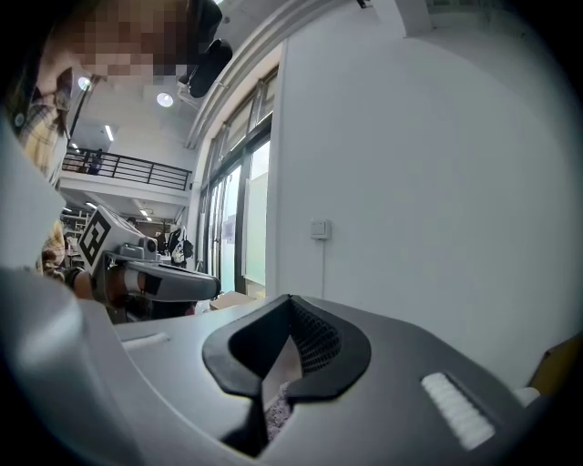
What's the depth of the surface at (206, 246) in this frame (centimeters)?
Estimated at 277 centimeters.
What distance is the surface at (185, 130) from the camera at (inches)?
Estimated at 144 inches.
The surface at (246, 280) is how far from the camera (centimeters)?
Looks like 163 centimeters.
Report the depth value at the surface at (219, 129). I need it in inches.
139 inches or so.
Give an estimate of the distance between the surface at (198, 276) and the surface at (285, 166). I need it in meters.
Approximately 0.80 meters.
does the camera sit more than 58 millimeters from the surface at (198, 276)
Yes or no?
yes
